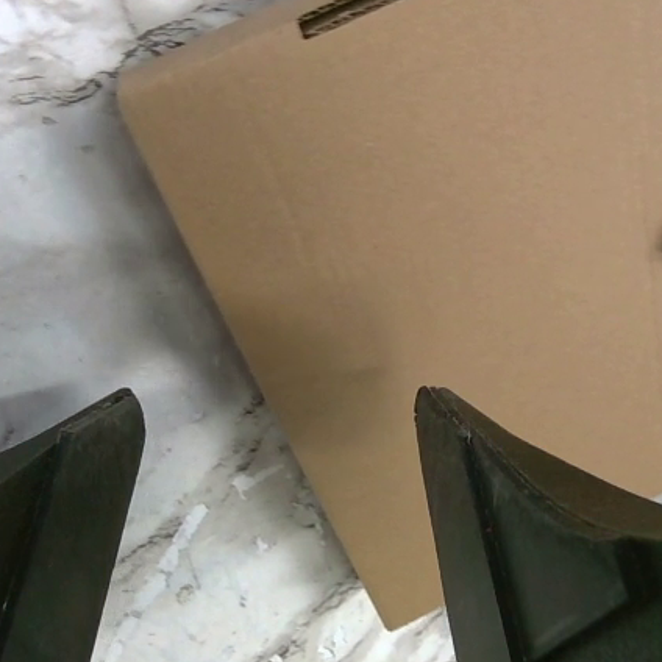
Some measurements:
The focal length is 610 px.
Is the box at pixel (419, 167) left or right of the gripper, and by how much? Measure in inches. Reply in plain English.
The lateral offset of the box at pixel (419, 167) from the gripper fingertips is 1.4 in right.
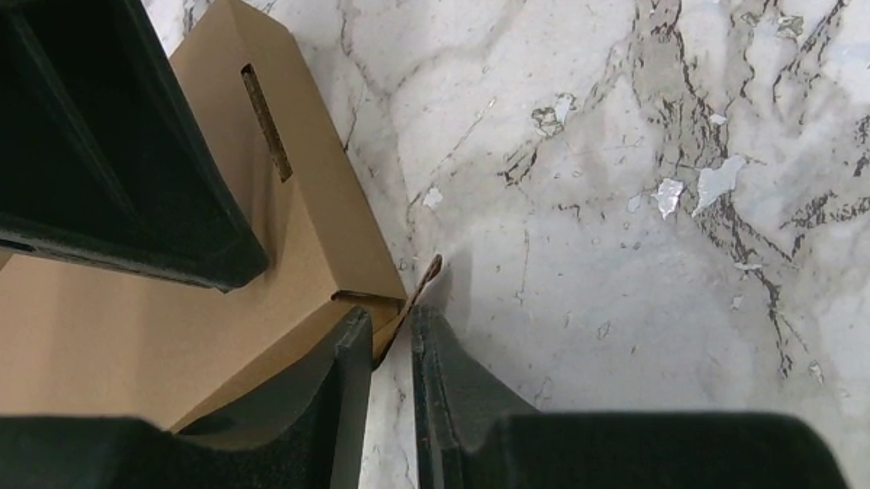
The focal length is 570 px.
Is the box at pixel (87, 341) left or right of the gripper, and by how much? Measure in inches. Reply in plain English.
The lateral offset of the box at pixel (87, 341) from the gripper fingertips is 4.6 in left.
